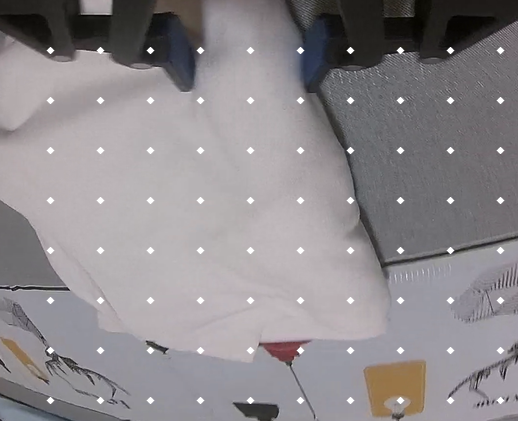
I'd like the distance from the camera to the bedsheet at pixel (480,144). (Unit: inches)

7.1

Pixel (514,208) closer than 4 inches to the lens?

no

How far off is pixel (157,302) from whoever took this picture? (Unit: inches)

9.5

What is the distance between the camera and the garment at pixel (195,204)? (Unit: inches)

7.4

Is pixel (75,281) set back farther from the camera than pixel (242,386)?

no

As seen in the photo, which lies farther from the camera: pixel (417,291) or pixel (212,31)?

pixel (417,291)

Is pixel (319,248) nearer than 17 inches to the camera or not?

yes

